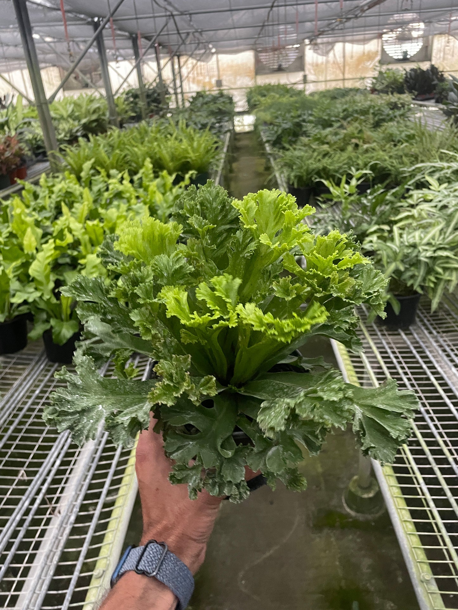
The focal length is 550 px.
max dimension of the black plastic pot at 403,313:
14 centimetres
